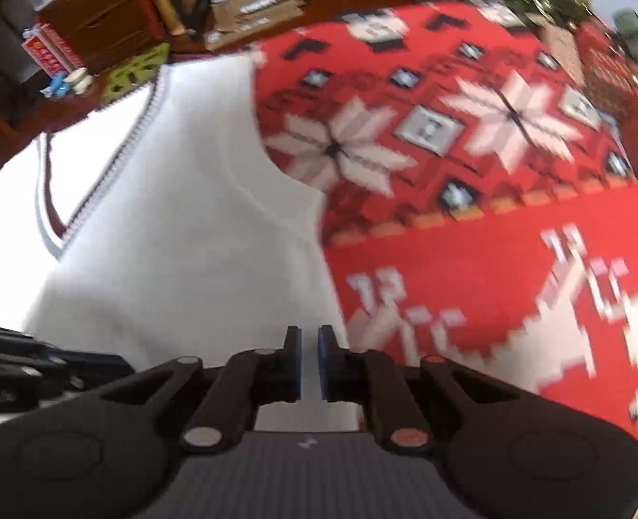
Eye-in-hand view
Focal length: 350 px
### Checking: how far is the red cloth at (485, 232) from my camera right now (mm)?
183 millimeters

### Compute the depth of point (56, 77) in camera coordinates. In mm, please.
1336 millimeters

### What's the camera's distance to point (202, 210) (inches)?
8.3 inches

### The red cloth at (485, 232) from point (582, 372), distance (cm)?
9.9 centimeters

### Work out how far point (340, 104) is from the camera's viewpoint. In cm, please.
23.3 centimeters

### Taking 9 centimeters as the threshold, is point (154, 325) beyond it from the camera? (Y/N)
Y

